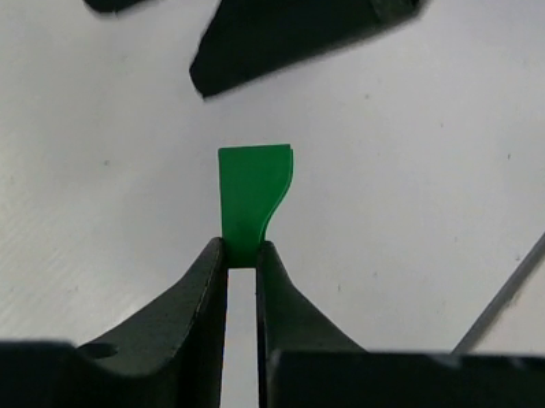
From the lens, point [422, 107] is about 39.7 cm away.
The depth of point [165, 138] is 32.7 cm.
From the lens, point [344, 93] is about 37.2 cm away.
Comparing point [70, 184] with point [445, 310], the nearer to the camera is point [70, 184].
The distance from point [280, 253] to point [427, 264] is 12.2 cm.
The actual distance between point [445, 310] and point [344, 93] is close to 18.3 cm.
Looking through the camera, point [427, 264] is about 40.6 cm away.
